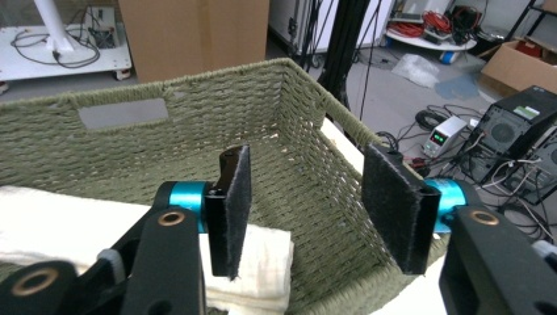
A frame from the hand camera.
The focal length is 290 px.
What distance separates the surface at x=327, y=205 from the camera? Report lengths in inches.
Around 12.9 in
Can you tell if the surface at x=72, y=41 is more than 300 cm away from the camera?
No
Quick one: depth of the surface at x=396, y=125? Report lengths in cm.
Around 165.6 cm
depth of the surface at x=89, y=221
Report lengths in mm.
Around 259 mm
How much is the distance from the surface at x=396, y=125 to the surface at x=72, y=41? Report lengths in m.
Around 1.953 m
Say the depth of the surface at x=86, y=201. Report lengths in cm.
Around 27.5 cm
